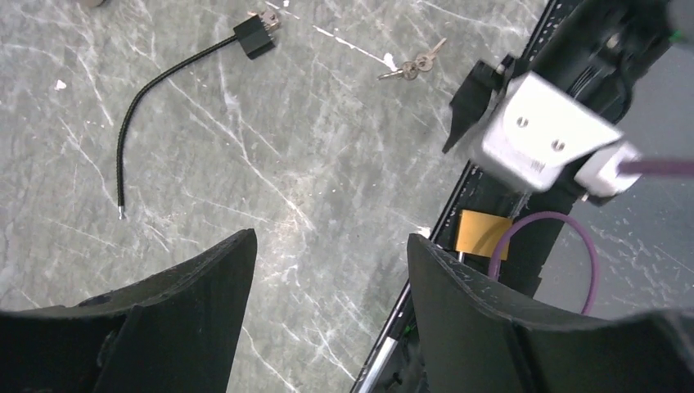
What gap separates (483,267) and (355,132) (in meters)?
0.203

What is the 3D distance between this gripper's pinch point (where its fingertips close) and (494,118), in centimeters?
10.3

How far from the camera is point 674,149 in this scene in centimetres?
39.1

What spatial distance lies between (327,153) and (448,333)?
31.1cm

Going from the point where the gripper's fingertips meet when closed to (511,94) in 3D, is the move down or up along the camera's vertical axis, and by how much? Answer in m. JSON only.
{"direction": "up", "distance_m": 0.070}

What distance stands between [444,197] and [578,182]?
22.2 centimetres

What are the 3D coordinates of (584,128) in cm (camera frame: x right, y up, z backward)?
(11.3, 3.3, -16.5)

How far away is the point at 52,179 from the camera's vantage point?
1.252ft

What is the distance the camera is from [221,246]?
12.2cm

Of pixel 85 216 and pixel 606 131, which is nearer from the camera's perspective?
pixel 606 131

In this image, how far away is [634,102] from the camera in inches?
15.27

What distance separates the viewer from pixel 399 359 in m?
0.387

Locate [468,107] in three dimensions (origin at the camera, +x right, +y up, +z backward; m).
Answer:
(0.082, 0.061, -0.237)

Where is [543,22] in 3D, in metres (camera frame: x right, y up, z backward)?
(0.218, 0.195, -0.386)

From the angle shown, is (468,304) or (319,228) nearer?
(468,304)

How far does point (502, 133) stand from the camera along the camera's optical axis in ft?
0.562

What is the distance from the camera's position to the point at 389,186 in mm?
390

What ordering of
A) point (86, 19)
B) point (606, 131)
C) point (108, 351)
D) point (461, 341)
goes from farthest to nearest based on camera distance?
point (86, 19)
point (606, 131)
point (461, 341)
point (108, 351)

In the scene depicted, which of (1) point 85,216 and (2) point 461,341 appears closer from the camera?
(2) point 461,341

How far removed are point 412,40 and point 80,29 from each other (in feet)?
1.179

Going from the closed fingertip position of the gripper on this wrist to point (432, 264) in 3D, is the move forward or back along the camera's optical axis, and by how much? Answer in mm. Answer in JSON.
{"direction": "back", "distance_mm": 43}

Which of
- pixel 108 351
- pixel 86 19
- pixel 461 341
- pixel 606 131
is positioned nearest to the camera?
pixel 108 351

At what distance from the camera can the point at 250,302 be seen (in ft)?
1.283

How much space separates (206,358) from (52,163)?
16.02 inches

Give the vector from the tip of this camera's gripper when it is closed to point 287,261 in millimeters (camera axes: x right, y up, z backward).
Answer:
(-58, -52, -241)

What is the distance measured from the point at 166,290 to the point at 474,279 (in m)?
0.078

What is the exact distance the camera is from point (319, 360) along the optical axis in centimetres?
39.5
